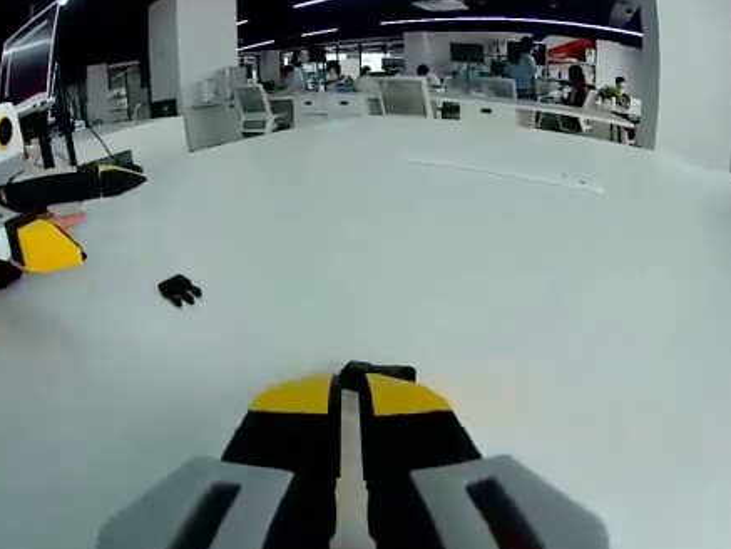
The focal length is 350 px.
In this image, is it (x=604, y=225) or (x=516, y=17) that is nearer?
(x=604, y=225)

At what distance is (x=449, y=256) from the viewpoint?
259mm

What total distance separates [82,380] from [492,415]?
0.631ft

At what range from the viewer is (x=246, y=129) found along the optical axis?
3.314 m

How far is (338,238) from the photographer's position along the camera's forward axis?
0.288m

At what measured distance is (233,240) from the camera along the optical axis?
0.282m

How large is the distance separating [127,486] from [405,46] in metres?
5.650

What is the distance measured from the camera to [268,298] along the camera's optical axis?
0.209 m

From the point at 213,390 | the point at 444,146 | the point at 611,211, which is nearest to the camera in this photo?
the point at 213,390

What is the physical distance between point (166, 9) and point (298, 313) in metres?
5.487

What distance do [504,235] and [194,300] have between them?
25.0 centimetres

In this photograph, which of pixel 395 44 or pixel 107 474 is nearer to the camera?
pixel 107 474

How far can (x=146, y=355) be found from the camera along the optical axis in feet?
0.509

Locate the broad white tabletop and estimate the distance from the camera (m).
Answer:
(572, 310), 0.192 m

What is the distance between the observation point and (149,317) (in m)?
0.183

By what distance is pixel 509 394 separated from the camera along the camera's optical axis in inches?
5.58

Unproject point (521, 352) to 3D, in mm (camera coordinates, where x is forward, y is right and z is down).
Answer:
(165, 79, 42)

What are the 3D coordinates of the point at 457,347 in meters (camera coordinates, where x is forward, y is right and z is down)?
(0.172, 0.046, 0.037)
